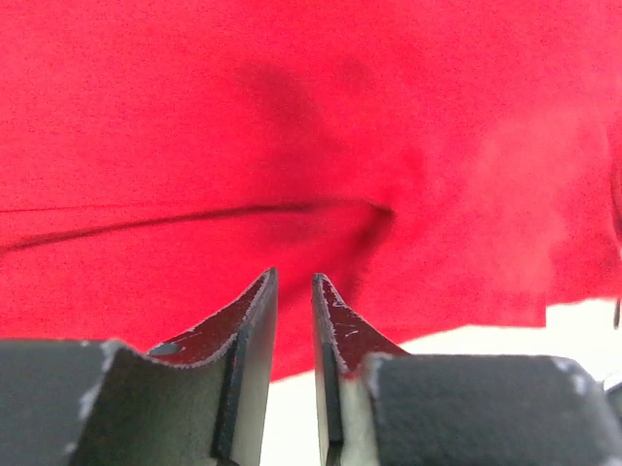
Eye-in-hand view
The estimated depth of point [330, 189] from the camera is 21 centimeters.
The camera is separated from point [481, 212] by 26 centimeters.
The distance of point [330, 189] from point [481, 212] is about 12 centimeters.
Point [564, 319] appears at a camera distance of 34 centimeters.
